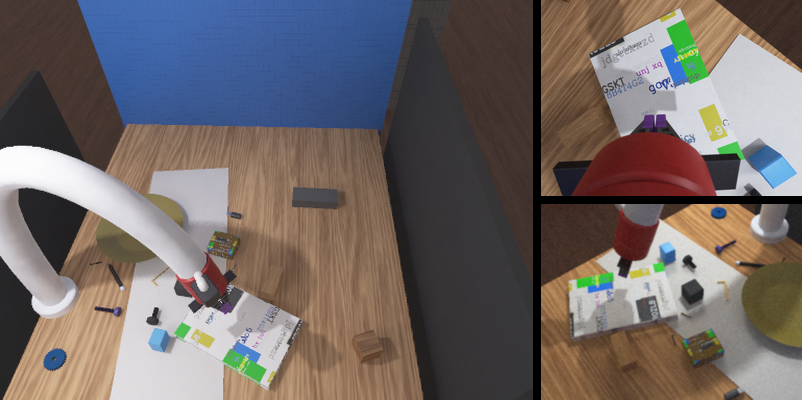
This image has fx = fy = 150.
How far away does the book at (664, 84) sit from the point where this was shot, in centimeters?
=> 20.6
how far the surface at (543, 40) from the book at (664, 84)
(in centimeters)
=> 22.5
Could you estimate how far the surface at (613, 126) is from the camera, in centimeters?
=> 24.0
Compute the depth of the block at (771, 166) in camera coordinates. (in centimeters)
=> 17.0
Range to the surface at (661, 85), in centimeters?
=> 20.6
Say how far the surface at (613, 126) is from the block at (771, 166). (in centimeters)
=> 21.7
